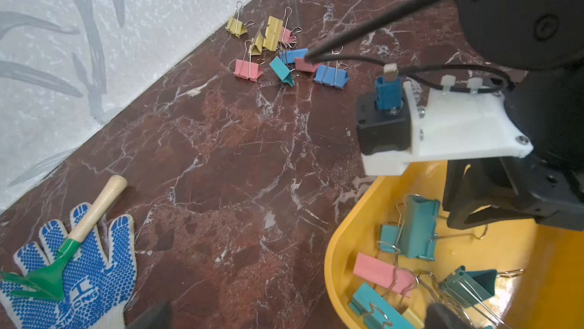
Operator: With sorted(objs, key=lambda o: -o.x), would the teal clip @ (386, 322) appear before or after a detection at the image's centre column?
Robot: before
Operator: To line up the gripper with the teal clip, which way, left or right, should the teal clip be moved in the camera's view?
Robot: left
